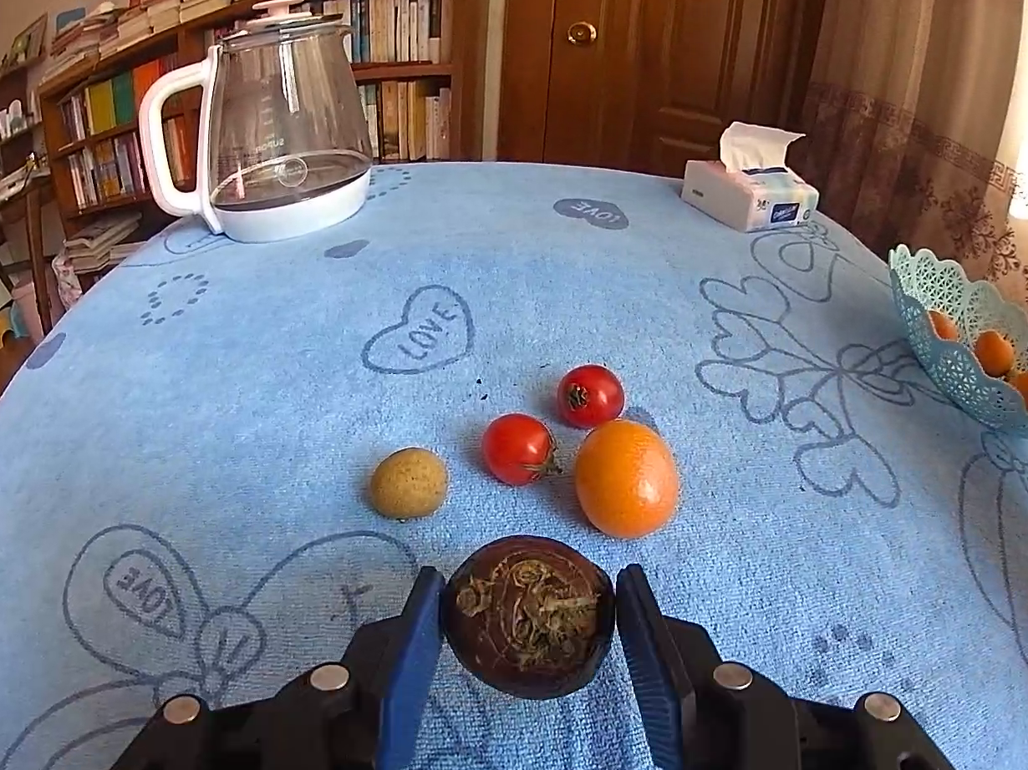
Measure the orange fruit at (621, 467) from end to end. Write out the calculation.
True size: about 4.2 cm
Opposite edges: (606, 423), (644, 534)
Apparent size = sqrt((644 - 606)^2 + (534 - 423)^2) = 117 px
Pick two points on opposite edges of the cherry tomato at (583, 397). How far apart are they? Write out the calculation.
True size: about 2.9 cm
Opposite edges: (558, 408), (619, 383)
Apparent size = sqrt((619 - 558)^2 + (408 - 383)^2) = 66 px
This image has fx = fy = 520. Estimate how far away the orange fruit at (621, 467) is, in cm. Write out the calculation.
Depth = focal length * true size / apparent size = 520 * 4.2 / 117 = 18.7 cm
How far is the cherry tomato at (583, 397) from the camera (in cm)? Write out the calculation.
Depth = focal length * true size / apparent size = 520 * 2.9 / 66 = 22.8 cm
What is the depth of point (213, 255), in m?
0.33
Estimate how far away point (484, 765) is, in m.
0.12
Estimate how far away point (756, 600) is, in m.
0.17
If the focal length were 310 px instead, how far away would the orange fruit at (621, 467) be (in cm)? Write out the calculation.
Depth = focal length * true size / apparent size = 310 * 4.2 / 117 = 11.1 cm
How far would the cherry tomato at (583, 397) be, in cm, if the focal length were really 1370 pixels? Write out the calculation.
Depth = focal length * true size / apparent size = 1370 * 2.9 / 66 = 60.2 cm
